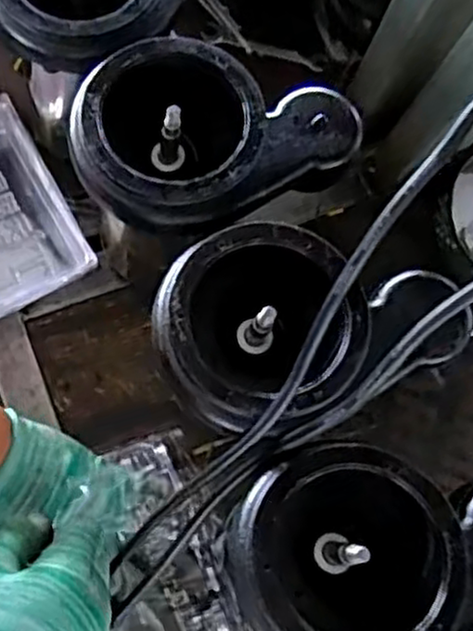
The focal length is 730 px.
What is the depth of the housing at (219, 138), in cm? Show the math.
Edge pixels: (69, 130), (363, 130)
True size: about 18.4 cm
Size in the image = 363 - 69 = 294 px
Distance = focal length * true size / size in the image = 730 * 18.4 / 294 = 45.7 cm
